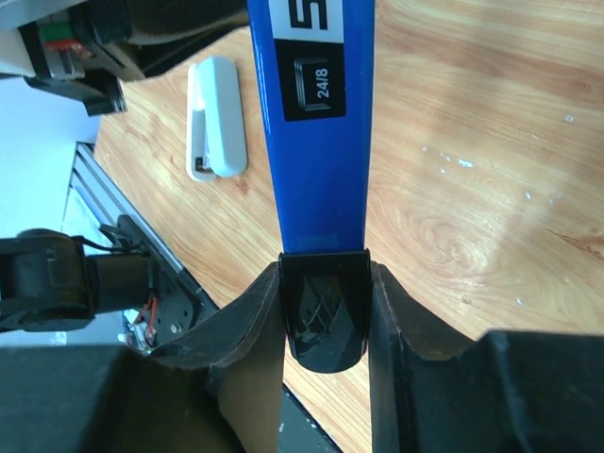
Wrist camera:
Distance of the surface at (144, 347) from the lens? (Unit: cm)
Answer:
About 47.0 cm
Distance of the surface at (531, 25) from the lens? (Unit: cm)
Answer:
About 19.5 cm
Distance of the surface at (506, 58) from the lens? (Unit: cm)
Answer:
About 20.4 cm
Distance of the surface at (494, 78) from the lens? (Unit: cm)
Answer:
About 20.9 cm
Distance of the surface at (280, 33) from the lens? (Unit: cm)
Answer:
About 8.7 cm
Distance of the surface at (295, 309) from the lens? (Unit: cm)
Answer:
About 13.2 cm
